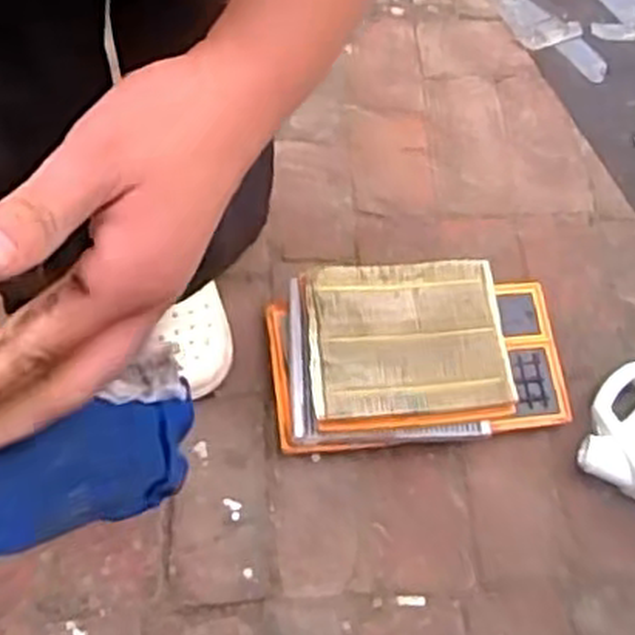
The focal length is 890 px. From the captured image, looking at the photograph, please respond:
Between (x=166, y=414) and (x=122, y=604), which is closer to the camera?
(x=166, y=414)

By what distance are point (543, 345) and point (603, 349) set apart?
99 millimetres

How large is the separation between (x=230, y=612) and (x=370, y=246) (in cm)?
48.0

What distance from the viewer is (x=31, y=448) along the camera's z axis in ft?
1.135

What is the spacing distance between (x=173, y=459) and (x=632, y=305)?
0.971 metres

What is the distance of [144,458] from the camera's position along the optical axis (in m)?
0.360

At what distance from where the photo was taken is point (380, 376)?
1.029 meters

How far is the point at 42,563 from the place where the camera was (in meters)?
0.999

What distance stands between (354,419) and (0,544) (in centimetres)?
69.3

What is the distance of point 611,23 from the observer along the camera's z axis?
1369 mm

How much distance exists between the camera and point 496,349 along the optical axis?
1.046 meters

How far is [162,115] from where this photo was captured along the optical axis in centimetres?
29.3

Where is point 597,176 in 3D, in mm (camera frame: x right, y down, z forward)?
(408, -206, 1268)

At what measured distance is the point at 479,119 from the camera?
4.235 feet

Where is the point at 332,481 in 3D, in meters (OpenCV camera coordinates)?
(0.019, 0.190, 1.073)

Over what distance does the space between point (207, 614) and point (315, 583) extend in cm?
12.2

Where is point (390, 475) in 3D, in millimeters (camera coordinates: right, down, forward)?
(88, 185, 1084)

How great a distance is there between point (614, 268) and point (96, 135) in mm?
1056

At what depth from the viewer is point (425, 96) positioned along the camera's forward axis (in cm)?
130.0
